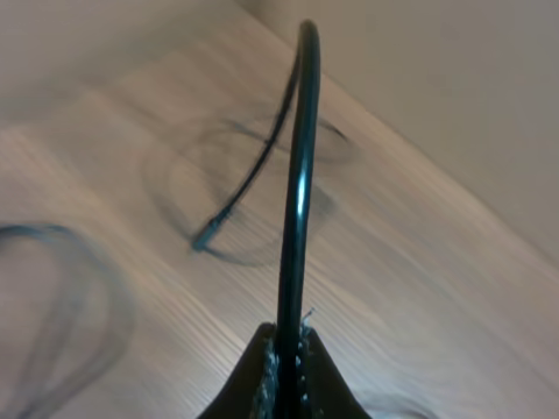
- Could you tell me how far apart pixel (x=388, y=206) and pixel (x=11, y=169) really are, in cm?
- ~43.6 cm
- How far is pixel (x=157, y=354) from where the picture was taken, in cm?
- ~35.1 cm
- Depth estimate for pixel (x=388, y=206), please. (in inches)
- ~19.5 in
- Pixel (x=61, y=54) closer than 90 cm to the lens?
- Yep
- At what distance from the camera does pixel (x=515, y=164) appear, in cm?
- ~48.0 cm
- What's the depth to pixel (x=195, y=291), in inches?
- ~15.2 in
